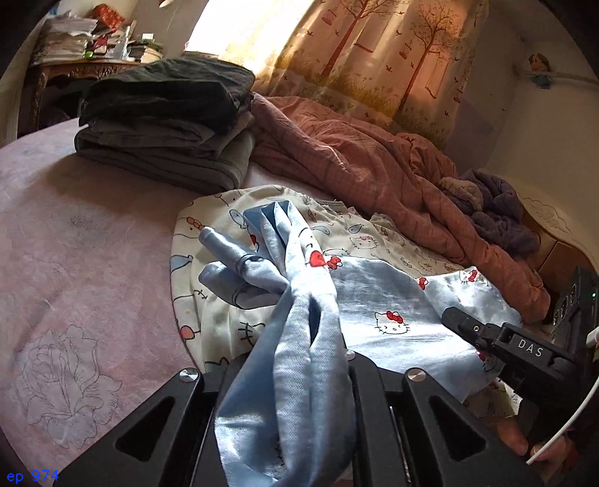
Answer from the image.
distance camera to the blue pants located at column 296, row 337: 85 mm
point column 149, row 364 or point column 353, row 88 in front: point column 149, row 364
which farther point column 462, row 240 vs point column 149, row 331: point column 462, row 240
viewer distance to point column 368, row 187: 441 mm
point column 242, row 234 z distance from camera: 207 mm
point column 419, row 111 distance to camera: 1095 mm
